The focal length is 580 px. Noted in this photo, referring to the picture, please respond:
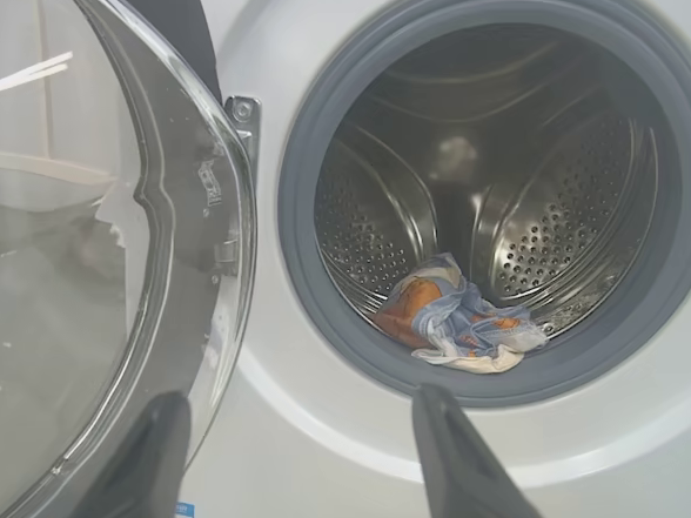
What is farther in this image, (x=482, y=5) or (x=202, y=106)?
(x=482, y=5)

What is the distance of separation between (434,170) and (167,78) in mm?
555

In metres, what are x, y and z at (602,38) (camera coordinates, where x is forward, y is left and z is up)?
(0.404, -0.167, 0.142)

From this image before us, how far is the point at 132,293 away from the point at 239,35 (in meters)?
0.201

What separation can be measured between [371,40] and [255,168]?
120 mm

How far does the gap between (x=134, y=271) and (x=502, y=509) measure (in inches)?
11.46

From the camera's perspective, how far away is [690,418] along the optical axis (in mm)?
464

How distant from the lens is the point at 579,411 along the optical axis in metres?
0.489

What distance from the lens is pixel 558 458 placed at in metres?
0.500

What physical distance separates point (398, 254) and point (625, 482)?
39.2cm

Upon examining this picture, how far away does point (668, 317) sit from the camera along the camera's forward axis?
45.5cm

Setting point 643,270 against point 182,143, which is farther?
point 643,270

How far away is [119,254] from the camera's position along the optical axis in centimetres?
31.2

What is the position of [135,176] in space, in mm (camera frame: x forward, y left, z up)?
(305, 109, 42)

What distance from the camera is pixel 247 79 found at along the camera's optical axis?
43.3 centimetres

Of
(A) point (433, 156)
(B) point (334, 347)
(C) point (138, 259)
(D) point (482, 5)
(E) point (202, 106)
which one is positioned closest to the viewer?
(E) point (202, 106)

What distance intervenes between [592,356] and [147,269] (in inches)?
13.94

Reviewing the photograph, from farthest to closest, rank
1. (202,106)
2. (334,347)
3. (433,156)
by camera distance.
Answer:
(433,156), (334,347), (202,106)

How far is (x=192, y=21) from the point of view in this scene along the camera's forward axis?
1.131 feet

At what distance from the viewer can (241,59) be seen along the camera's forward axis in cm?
42.9

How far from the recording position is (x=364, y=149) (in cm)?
78.0

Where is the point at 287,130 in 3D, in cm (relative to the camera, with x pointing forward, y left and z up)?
(44.2, 4.3, 9.3)

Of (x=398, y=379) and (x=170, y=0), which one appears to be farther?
(x=398, y=379)
